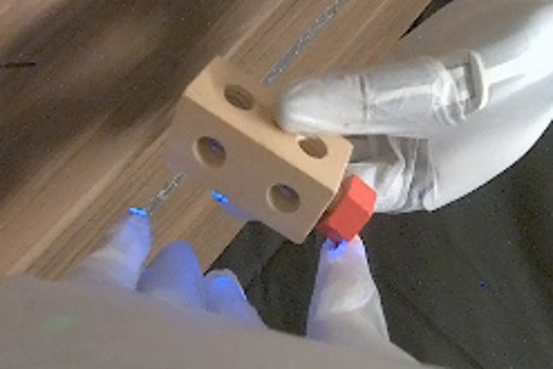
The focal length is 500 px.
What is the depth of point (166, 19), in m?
0.271
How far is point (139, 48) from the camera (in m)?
0.265
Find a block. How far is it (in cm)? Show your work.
Location: (258, 150)
Edges: (179, 101), (330, 205)
Size in the image = √((330 - 179)² + (205 - 101)²) = 183 px
Real size ≈ 6.5 cm
Depth = focal length × real size / size in the image = 500 × 6.5 / 183 = 17.8 cm
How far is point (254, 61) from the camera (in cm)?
39.2
